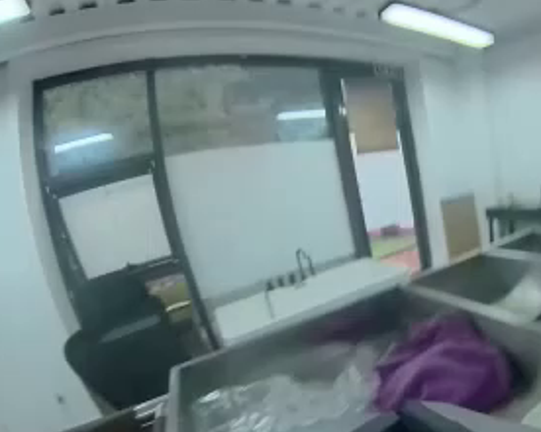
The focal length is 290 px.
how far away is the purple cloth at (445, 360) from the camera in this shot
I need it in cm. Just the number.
22.8
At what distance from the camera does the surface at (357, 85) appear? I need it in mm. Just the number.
2690
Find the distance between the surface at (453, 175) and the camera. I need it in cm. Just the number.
269.0
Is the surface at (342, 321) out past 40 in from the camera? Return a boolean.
false
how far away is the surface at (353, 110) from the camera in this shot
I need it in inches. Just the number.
105.9
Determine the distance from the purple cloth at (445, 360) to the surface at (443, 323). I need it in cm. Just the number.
6.9
